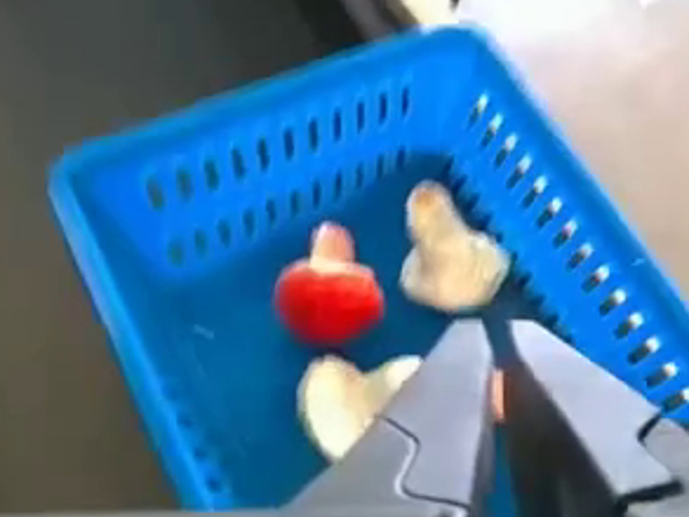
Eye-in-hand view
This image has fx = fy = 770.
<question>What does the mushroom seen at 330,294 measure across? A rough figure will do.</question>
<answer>24 mm.</answer>
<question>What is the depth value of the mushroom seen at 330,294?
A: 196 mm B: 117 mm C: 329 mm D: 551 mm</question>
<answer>A: 196 mm</answer>
